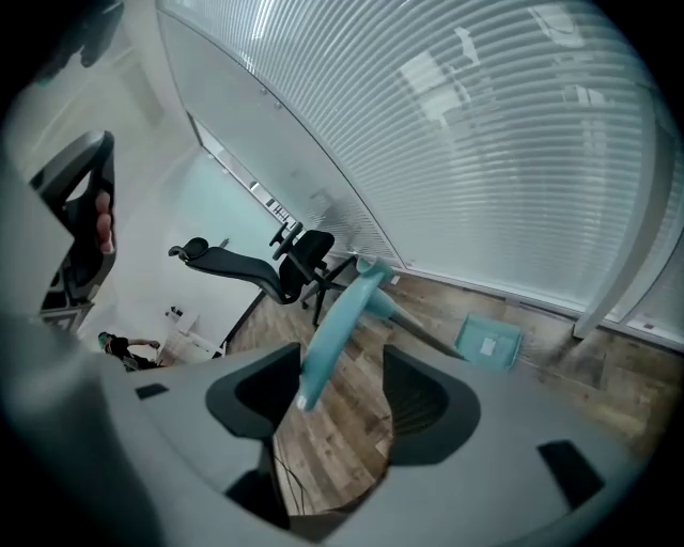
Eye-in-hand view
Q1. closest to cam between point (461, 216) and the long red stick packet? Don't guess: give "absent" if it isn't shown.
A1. absent

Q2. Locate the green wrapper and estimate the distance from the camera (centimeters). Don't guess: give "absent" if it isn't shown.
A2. absent

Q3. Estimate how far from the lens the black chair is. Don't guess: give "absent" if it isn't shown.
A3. 99.1 cm

